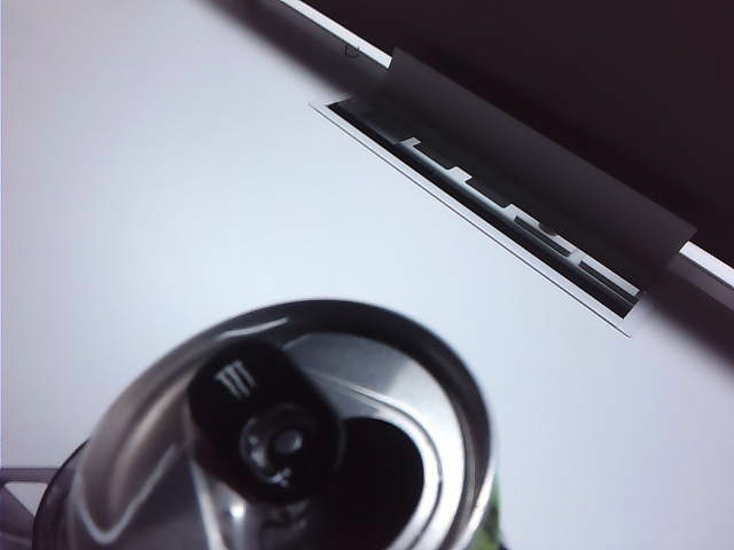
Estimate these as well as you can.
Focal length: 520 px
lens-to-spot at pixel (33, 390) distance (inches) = 11.2
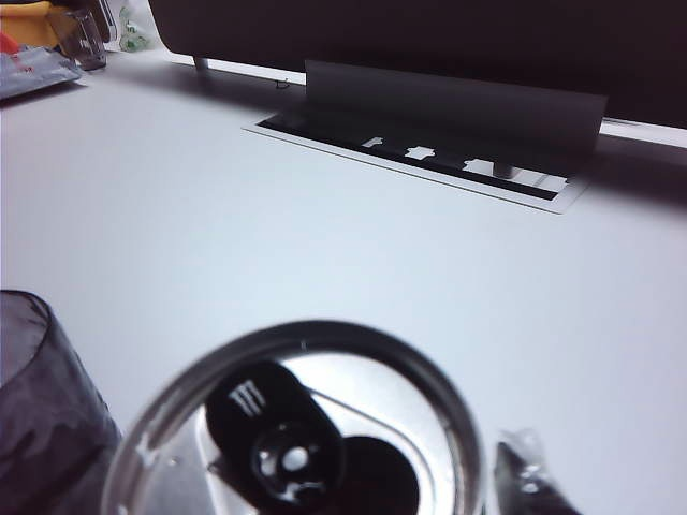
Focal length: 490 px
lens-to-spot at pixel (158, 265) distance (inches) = 14.7
